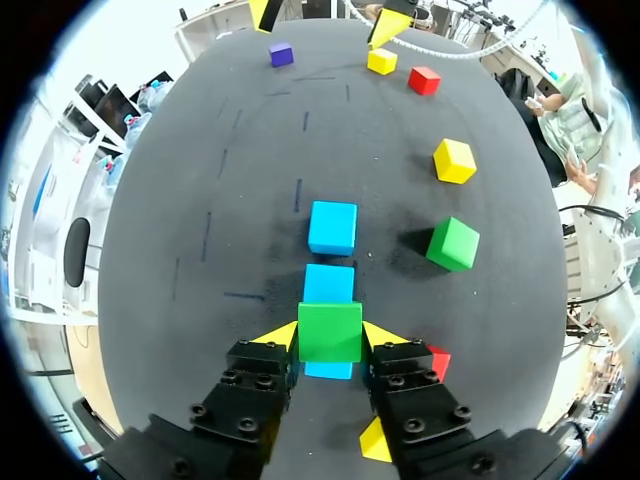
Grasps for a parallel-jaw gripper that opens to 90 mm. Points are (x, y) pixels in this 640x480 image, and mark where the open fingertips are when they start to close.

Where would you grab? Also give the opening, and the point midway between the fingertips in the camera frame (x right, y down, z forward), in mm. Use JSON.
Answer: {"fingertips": [[299, 231], [367, 235]], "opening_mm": 51, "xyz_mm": [3, -8, 158]}

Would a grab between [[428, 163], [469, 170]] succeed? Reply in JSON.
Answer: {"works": true}

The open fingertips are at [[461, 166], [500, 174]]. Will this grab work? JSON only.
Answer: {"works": false, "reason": "finger_hits_object"}

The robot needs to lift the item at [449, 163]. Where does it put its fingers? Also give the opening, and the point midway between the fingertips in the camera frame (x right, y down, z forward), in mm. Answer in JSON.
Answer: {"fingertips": [[421, 140], [479, 181]], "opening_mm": 74, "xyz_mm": [123, -84, 174]}

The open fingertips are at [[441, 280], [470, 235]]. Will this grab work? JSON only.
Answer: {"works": true}

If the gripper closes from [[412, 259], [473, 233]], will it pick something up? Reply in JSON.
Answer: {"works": true}

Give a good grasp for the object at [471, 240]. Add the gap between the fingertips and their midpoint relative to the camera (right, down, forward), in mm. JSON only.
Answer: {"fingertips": [[430, 289], [460, 213]], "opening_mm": 75, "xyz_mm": [98, 4, 154]}

